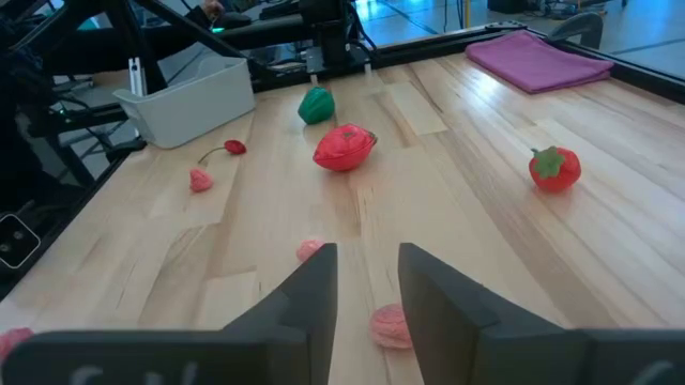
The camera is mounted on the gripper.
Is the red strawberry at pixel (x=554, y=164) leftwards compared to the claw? no
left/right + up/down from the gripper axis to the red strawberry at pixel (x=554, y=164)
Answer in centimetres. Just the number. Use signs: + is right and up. [17, -2]
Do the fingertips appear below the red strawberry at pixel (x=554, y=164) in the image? yes
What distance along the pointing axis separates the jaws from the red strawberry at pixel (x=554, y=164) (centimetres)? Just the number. 18
